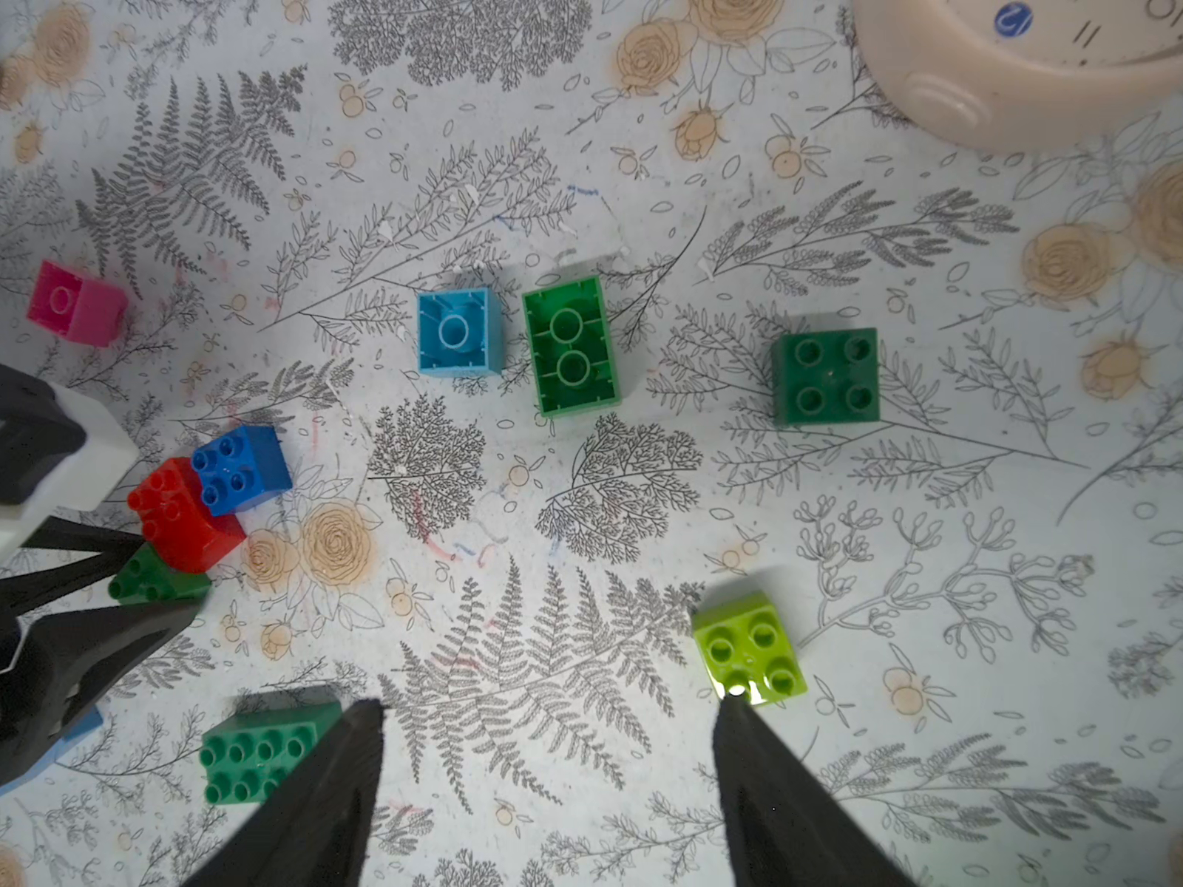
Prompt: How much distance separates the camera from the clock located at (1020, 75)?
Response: 15.4 cm

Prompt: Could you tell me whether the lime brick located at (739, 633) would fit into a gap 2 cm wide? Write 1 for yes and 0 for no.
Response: 0

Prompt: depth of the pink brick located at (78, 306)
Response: 25.0 cm

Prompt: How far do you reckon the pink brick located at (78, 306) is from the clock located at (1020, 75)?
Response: 39.7 cm

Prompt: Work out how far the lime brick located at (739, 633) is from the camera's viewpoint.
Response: 18.6 cm

